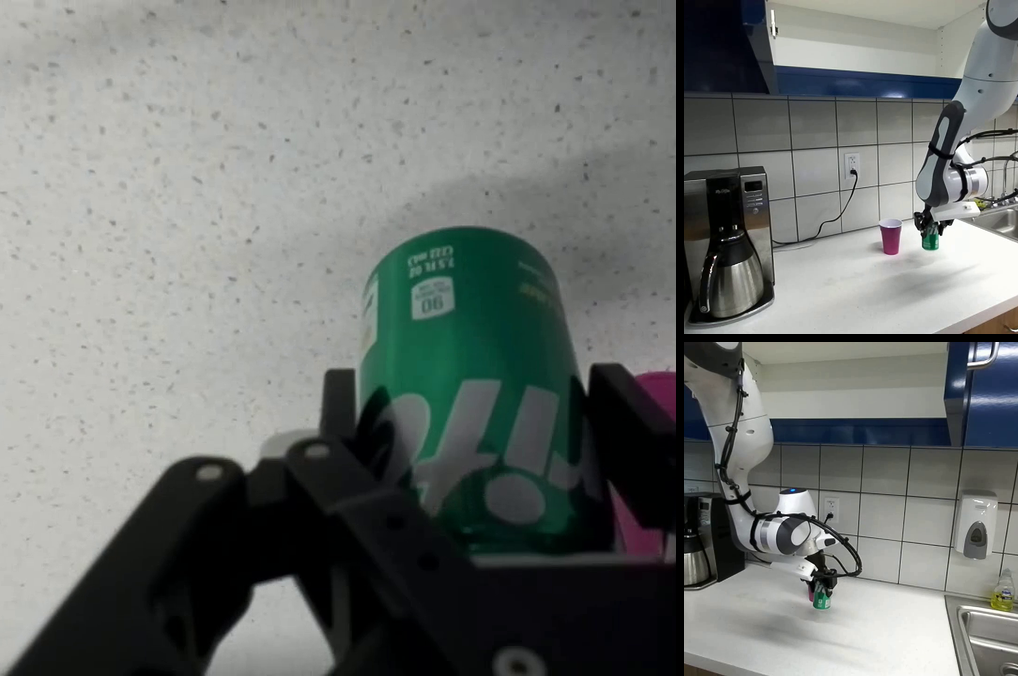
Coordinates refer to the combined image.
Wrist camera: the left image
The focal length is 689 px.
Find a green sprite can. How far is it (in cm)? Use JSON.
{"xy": [472, 330], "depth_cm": 15.9}
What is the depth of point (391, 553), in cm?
9.0
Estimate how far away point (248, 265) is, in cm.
27.6
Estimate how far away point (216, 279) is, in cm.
28.2
